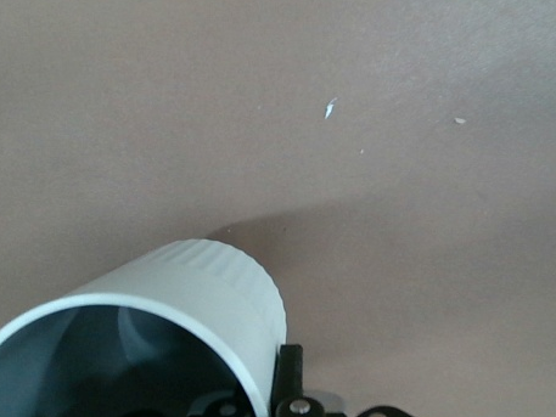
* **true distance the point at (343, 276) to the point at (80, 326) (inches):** 5
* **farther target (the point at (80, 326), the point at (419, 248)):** point at (419, 248)
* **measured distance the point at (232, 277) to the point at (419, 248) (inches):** 4
